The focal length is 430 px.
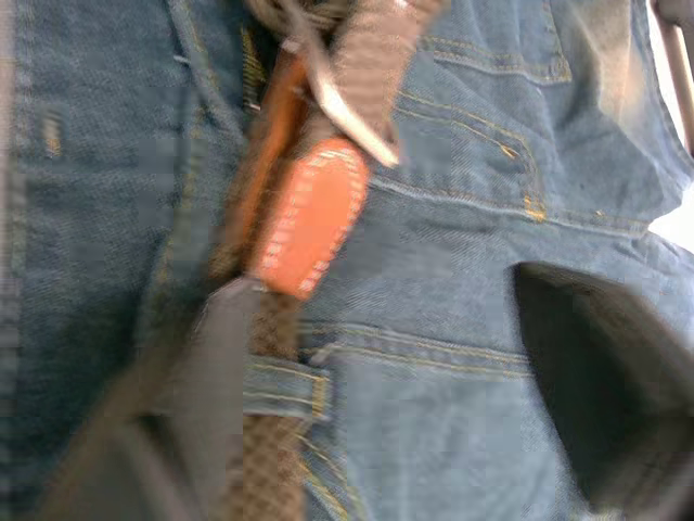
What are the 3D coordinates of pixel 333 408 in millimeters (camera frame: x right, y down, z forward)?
(-4, 47, 134)

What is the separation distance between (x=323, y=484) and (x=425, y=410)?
0.047 m

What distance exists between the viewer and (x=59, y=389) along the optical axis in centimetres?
9.1

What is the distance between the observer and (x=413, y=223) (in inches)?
6.25

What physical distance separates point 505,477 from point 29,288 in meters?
0.183

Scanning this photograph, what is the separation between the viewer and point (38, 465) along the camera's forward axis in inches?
3.46

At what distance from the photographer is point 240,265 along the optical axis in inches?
4.28

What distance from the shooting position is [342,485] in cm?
13.6

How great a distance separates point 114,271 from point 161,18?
0.216ft

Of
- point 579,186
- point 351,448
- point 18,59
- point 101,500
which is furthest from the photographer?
point 579,186

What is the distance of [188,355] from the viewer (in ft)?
0.219

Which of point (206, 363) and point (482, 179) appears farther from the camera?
point (482, 179)

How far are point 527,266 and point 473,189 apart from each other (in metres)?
0.095

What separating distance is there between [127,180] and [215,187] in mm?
21

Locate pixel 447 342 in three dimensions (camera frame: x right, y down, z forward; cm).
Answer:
(3.9, 3.3, 16.5)

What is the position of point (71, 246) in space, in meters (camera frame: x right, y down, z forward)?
(-0.061, -0.002, 0.094)

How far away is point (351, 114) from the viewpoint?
0.339 feet

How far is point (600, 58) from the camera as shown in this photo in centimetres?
26.2

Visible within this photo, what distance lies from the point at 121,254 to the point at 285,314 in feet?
0.143

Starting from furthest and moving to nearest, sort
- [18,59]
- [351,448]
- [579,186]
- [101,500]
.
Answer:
[579,186] → [351,448] → [18,59] → [101,500]

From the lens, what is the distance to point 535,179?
21.1 centimetres

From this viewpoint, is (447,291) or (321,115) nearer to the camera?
(321,115)

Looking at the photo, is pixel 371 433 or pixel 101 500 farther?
pixel 371 433
